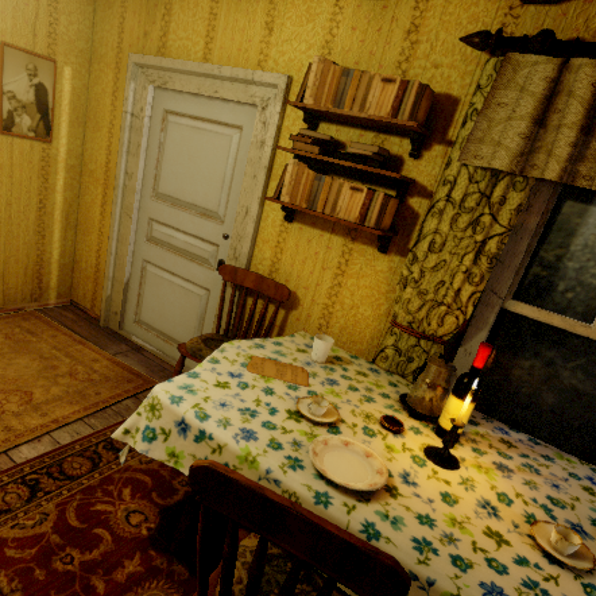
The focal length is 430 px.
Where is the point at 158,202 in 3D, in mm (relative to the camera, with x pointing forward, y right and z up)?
(3614, -1181, 790)

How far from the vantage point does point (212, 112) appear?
3.23m

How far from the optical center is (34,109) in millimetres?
3471

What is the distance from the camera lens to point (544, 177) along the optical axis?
201 cm

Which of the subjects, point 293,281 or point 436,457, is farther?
point 293,281

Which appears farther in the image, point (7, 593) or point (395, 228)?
point (395, 228)

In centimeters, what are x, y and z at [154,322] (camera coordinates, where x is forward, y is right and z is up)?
(382, -131, -23)

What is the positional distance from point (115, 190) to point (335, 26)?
7.19 feet

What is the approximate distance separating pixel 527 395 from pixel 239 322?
1827 mm

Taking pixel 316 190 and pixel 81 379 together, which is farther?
pixel 81 379

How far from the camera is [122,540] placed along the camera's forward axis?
1.96 metres

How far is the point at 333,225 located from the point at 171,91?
1770 mm

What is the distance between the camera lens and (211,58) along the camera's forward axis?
3.12 metres

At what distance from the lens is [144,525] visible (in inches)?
81.8

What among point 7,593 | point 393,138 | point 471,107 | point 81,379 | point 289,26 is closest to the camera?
point 7,593

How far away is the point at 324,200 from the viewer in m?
2.54

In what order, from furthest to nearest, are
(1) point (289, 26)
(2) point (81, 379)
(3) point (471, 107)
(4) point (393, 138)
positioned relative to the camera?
(2) point (81, 379), (1) point (289, 26), (4) point (393, 138), (3) point (471, 107)

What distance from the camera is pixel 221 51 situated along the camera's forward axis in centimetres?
307

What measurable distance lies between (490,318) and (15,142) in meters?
3.74

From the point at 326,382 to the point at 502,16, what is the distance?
198 cm

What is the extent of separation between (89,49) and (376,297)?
326cm

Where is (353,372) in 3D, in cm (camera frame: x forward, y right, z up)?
(240, 31, -42)

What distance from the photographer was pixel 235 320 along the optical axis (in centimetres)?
325
